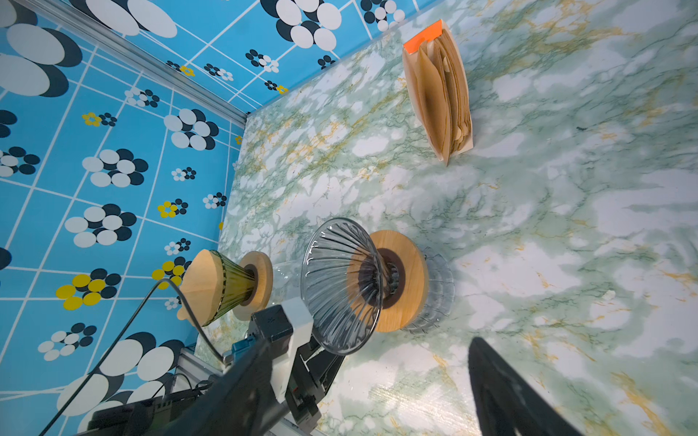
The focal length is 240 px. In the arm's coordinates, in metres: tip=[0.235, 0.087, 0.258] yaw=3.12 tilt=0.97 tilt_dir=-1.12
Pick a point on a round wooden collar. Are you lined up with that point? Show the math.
Round wooden collar: at (409, 278)
Spot straight below the gripper: (483, 322)
Offset right in the picture ≈ -0.044 m
Offset up in the picture ≈ 0.041 m
Picture right, in the arm's axes = (cos(yaw), sin(yaw)) = (cos(3.12), sin(3.12)) = (-1.000, 0.022)
Picture up, in the arm's axes = (-sin(yaw), cos(yaw)) = (-0.022, -1.000)
Move = offset right × picture right + offset up × picture up = -0.044 × (-1.000, 0.022) + 0.041 × (-0.022, -1.000) = (0.043, -0.042) m
Goal = tip + move = (0.235, 0.087) + (0.043, -0.042) = (0.278, 0.045) m
Length of the move = √(0.043² + (-0.042)²) = 0.060 m
Lined up (within 0.02 m)? 0.060 ≥ 0.02, so no
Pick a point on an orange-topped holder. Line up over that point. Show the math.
Orange-topped holder: at (418, 40)
Spot straight below the gripper: (483, 322)
Offset right in the picture ≈ -0.008 m
Offset up in the picture ≈ 0.318 m
Picture right, in the arm's axes = (cos(yaw), sin(yaw)) = (cos(3.12), sin(3.12)) = (-1.000, 0.022)
Picture up, in the arm's axes = (-sin(yaw), cos(yaw)) = (-0.022, -1.000)
Move = offset right × picture right + offset up × picture up = -0.008 × (-1.000, 0.022) + 0.318 × (-0.022, -1.000) = (0.001, -0.318) m
Goal = tip + move = (0.235, 0.087) + (0.001, -0.318) = (0.236, -0.231) m
Length of the move = √(0.001² + (-0.318)²) = 0.318 m
Lined up to begin with (within 0.02 m)? 0.318 ≥ 0.02, so no
